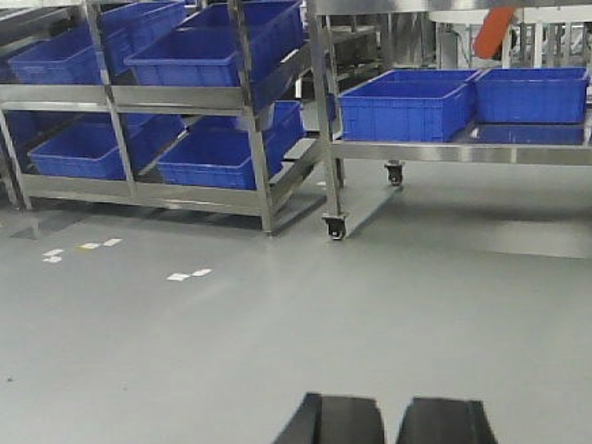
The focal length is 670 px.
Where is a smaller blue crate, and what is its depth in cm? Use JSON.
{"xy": [425, 109], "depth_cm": 230.3}
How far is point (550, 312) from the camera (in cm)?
196.5
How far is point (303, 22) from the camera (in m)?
2.94
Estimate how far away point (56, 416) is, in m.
1.64
